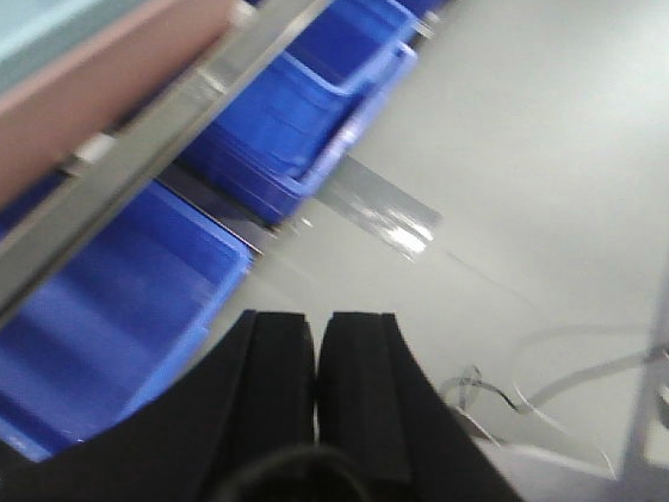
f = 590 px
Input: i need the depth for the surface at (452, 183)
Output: 56.1 inches
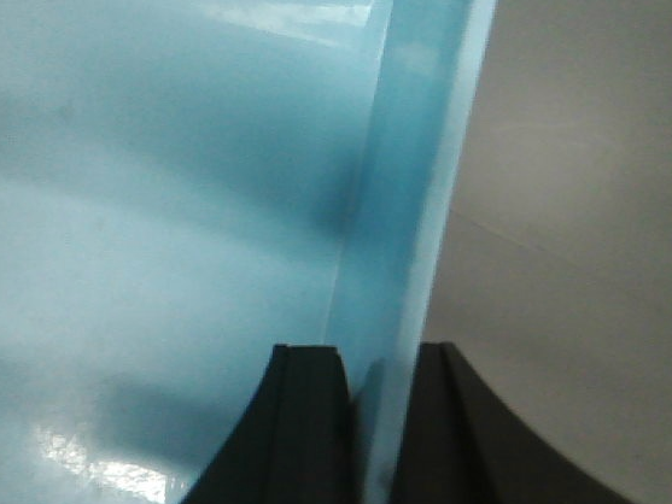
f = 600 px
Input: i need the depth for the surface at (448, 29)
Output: 4.5 inches
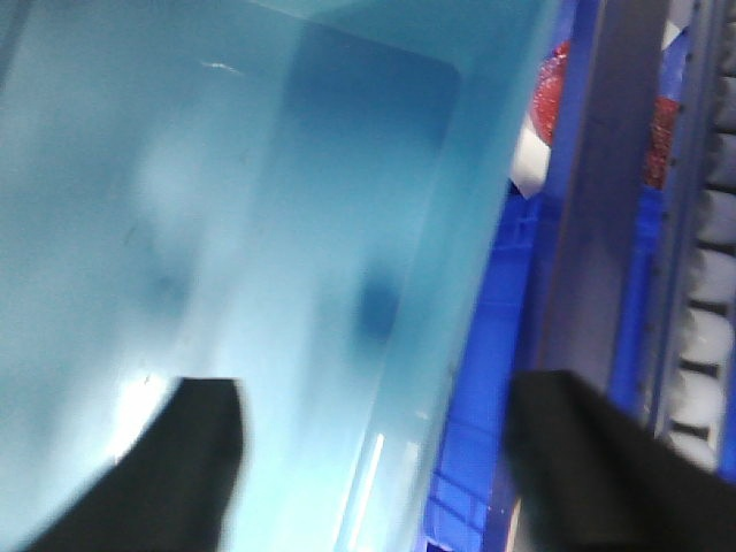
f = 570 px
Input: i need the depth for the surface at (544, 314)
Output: 9.6 inches
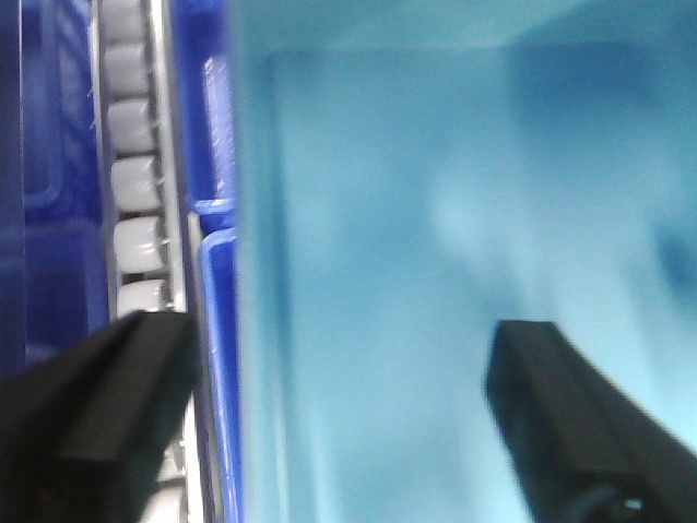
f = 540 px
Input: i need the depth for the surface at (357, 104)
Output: 11.6 inches
